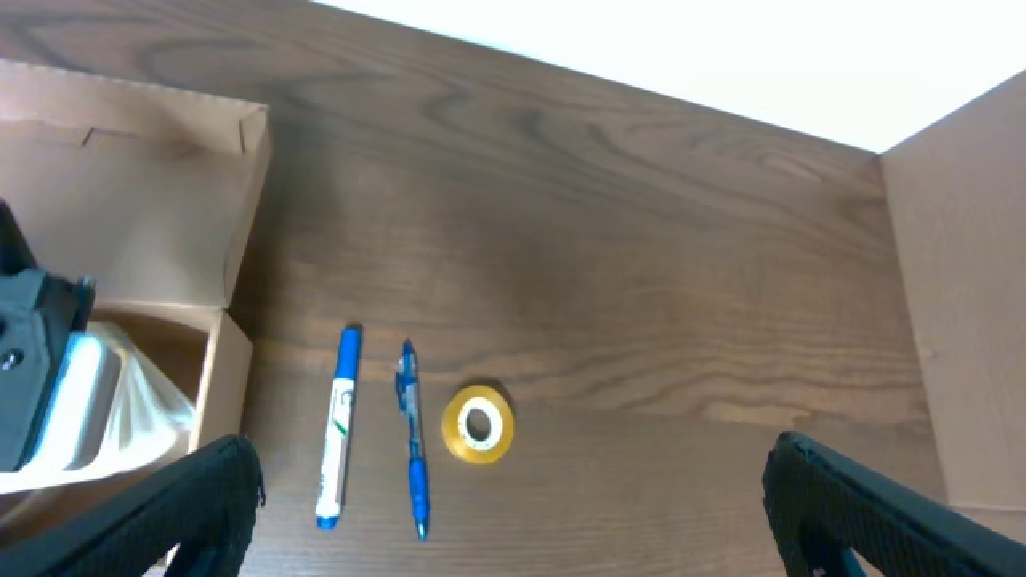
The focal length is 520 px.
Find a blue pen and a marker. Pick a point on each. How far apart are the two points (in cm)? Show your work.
Blue pen: at (407, 383), depth ≈ 40.4 cm
Marker: at (343, 387), depth ≈ 38.1 cm
Difference in the image plane ≈ 4.3 cm
Depth difference = 40.4 - 38.1 = 2.3 cm
Straight-line distance = sqrt(difference in the image plane^2 + depth difference^2) = sqrt(4.3^2 + 2.3^2) = 4.9 cm
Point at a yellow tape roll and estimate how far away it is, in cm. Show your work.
Position in the image: (478, 398)
Edges: (478, 385), (478, 462)
Size in pixels = 462 - 385 = 77 px
Actual size ≈ 5.7 cm
Depth = focal length * actual size / size in pixels = 520 * 5.7 / 77 = 38.5 cm
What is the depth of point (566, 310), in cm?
46.4
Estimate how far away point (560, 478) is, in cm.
41.5
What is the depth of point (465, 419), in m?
0.405
